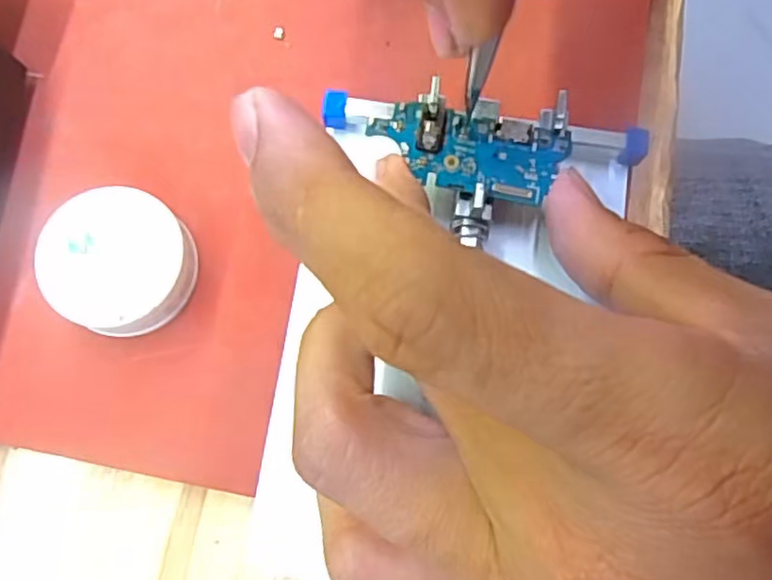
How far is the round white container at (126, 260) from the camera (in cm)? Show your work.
Endpoints: (33, 260), (198, 260)
True size: about 4.1 cm
Apparent size = 198 - 33 = 165 px
Focal length: about 650 px
Depth = focal length * true size / apparent size = 650 * 4.1 / 165 = 16.2 cm
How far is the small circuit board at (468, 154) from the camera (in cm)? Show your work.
Endpoints: (366, 134), (568, 129)
True size: about 4.8 cm
Apparent size = sqrt((568 - 366)^2 + (134 - 129)^2) = 202 px
Depth = focal length * true size / apparent size = 650 * 4.8 / 202 = 15.4 cm
